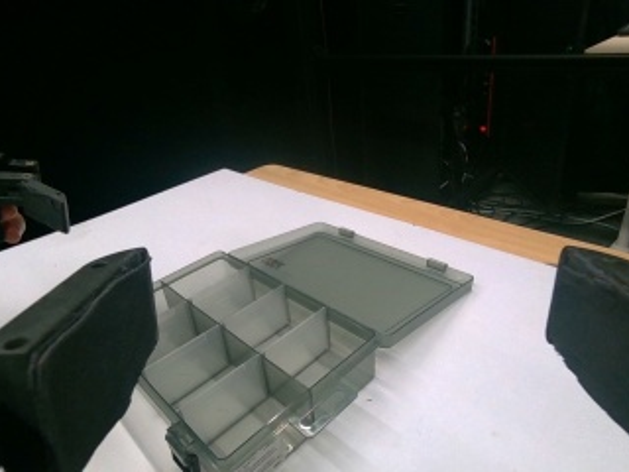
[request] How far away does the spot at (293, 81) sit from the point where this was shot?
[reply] Looks like 148 centimetres.
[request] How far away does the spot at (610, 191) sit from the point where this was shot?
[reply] Looks like 182 centimetres.
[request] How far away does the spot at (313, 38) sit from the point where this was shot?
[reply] Looks like 145 centimetres.
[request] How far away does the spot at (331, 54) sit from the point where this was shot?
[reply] Looks like 146 centimetres.
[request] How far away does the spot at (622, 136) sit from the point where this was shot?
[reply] Looks like 168 centimetres.
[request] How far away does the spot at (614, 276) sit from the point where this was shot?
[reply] Looks like 7 centimetres.
